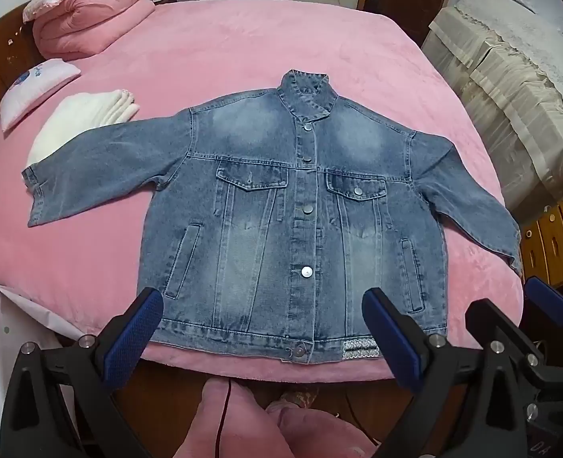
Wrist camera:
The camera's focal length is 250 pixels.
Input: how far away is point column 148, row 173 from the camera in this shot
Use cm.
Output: 46.1 cm
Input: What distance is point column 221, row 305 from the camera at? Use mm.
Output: 379 mm
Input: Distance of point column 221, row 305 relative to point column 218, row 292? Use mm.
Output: 22 mm
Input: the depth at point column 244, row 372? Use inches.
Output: 14.1 in
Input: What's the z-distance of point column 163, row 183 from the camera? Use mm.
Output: 458 mm
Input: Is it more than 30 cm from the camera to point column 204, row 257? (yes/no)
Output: Yes
